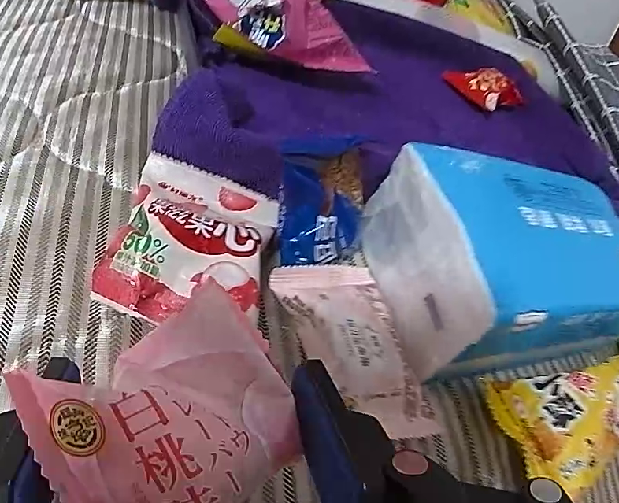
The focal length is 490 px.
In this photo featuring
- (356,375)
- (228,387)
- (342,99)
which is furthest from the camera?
(342,99)

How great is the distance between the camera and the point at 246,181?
200 millimetres

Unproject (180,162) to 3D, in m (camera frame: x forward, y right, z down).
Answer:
(0.193, -0.053, -0.037)

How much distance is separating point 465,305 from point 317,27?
7.94 inches

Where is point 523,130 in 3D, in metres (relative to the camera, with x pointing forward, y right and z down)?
(0.386, 0.192, -0.101)

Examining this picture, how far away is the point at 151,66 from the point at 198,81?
91 mm

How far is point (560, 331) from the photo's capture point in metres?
0.182

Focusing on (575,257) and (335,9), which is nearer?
(575,257)

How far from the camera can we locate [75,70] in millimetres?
243

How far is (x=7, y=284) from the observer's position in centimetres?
15.0

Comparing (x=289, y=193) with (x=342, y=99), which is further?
(x=342, y=99)

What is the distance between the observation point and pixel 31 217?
0.171 meters

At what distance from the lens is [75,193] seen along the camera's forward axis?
7.40 inches

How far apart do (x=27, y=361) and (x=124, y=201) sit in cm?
8.4

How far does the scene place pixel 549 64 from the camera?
1.586ft

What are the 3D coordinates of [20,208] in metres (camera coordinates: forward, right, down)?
(0.172, -0.117, -0.018)

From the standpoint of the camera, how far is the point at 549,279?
170 mm

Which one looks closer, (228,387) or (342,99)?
(228,387)

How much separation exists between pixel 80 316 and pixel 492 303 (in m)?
0.141

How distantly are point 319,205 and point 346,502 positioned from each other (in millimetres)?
123

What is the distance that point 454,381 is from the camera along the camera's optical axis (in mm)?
194

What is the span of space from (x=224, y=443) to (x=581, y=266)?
0.169m

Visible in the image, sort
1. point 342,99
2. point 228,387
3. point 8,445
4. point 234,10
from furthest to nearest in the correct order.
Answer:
point 342,99
point 234,10
point 228,387
point 8,445
